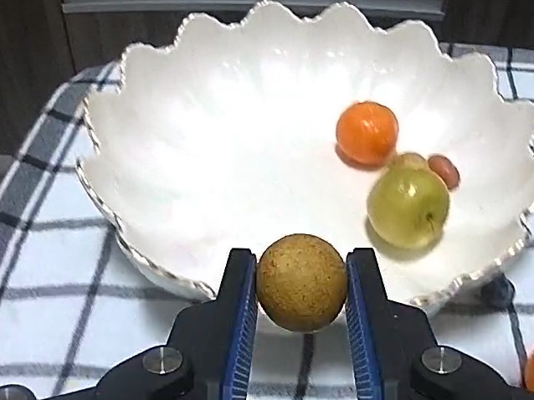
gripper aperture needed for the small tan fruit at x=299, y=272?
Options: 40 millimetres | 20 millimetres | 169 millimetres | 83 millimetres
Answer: 20 millimetres
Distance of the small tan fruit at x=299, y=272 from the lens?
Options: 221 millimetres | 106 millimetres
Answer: 106 millimetres
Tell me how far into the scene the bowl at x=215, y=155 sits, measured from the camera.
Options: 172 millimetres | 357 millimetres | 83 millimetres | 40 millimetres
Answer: 357 millimetres
